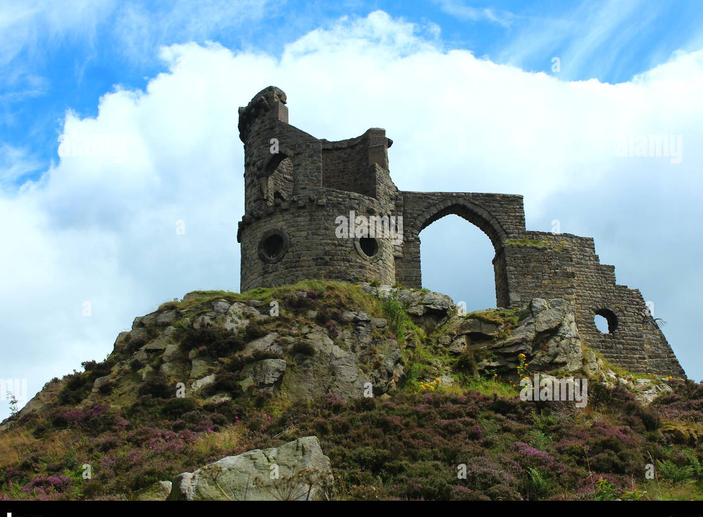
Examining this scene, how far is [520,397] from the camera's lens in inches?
849

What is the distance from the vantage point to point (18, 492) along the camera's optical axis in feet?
53.4

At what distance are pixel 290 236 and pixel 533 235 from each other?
10904 mm

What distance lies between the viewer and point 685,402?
22804mm

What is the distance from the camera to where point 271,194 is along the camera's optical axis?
101ft

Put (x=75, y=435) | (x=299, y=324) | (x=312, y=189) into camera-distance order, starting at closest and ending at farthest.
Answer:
(x=75, y=435) < (x=299, y=324) < (x=312, y=189)

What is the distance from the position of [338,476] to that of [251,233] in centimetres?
1631

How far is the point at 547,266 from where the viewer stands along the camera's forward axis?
102ft

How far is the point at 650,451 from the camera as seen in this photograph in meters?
17.5

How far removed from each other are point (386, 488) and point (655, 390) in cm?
1540

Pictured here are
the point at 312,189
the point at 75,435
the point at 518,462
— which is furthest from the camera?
the point at 312,189

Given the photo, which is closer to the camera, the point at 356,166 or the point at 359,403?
the point at 359,403

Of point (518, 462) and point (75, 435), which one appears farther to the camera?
point (75, 435)

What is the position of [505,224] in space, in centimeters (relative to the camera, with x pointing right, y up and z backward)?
(678, 150, -3169)

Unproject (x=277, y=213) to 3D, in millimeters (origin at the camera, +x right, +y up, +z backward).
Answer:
(-2985, 1830, -29250)

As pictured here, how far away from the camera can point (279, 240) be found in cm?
2911

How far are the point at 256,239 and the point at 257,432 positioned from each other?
12102mm

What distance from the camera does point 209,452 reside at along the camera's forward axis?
16968 millimetres

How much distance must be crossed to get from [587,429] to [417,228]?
44.6 ft

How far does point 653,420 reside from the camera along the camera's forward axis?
20.1 meters

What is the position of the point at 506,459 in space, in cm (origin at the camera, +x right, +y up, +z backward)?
(357, -462, -1657)

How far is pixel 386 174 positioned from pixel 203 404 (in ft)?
46.9
